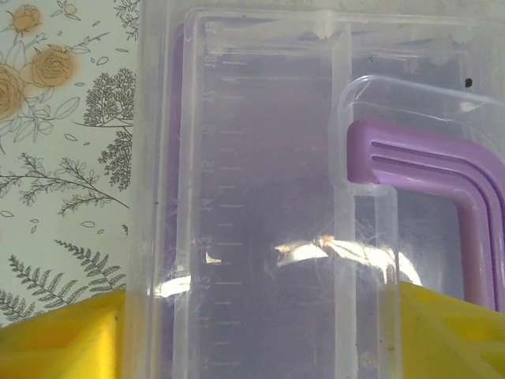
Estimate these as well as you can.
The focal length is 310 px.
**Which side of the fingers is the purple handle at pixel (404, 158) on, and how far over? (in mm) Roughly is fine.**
85 mm right.

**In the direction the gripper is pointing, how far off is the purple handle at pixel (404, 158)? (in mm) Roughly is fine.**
99 mm.

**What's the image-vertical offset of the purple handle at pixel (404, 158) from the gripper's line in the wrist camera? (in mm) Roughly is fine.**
11 mm up.

